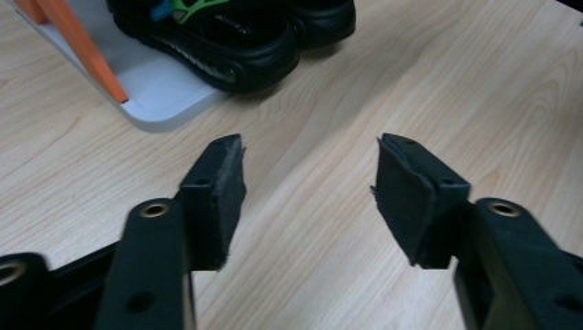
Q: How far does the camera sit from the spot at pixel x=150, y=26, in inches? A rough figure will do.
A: 9
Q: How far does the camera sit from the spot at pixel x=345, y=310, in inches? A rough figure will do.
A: 6
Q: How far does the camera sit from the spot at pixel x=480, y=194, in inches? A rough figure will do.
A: 8
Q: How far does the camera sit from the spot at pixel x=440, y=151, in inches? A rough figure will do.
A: 9
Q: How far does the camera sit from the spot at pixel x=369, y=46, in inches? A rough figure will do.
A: 11
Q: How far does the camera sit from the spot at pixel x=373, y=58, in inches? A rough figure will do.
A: 11
